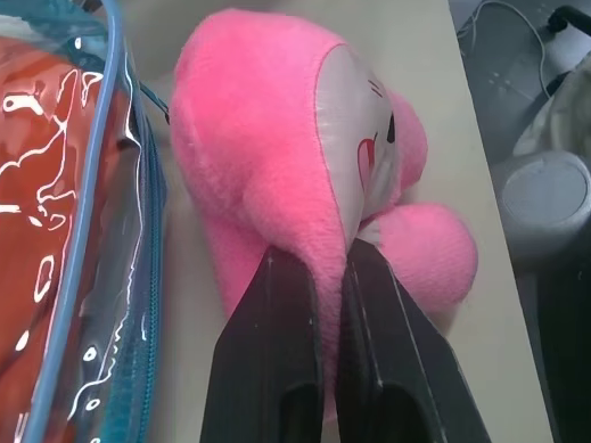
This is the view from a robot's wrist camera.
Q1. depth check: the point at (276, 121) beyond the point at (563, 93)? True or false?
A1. false

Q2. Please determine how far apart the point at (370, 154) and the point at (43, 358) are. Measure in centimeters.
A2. The Euclidean distance from the point at (370, 154) to the point at (43, 358) measures 9.1 cm.

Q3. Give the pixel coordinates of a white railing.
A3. This image doesn't seem to have a white railing in it.

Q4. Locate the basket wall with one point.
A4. I don't see any basket wall in this image.

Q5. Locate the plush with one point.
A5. (264, 137)

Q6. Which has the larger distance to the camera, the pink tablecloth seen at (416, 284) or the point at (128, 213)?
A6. There isn't a pink tablecloth in this view.

